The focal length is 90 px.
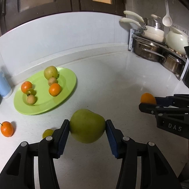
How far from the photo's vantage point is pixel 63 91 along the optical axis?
22.5cm

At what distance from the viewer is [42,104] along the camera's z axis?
200 mm

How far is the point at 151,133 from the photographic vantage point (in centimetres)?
15.0

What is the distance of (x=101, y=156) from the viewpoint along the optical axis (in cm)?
12.7

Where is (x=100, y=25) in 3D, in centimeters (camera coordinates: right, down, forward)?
(3.9, -35.7, 36.4)

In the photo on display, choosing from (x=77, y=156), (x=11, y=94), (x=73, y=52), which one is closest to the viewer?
(x=77, y=156)

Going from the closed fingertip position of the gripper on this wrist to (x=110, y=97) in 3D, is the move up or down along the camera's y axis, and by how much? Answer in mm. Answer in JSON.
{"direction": "up", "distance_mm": 35}

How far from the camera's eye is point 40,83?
0.276 m

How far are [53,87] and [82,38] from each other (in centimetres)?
30.2

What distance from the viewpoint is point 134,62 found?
0.405 meters

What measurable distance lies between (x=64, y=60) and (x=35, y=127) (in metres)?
0.320

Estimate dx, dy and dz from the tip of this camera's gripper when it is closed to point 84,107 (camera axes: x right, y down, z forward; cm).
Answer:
(-1.2, -1.0, 7.7)

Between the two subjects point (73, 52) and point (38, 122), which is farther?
point (73, 52)

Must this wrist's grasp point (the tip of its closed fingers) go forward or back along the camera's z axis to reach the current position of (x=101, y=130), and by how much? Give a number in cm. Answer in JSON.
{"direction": "back", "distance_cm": 2.9}

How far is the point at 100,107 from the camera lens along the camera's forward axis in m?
0.206

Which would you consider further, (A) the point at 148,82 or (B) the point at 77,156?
(A) the point at 148,82

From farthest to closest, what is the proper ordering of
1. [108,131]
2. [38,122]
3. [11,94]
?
[11,94], [38,122], [108,131]

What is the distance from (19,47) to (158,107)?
473 mm

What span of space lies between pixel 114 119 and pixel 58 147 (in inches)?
5.51

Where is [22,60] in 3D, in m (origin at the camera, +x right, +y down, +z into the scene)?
(-0.303, -0.152, 0.270)

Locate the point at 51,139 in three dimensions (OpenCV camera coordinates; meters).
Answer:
(-0.039, 0.041, 0.067)

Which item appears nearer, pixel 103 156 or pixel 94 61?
pixel 103 156

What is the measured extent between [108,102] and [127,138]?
14.5 centimetres

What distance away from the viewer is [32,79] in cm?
27.9

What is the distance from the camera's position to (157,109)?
4.37 inches

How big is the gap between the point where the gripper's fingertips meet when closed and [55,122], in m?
0.090

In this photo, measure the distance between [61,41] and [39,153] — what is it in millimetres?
409
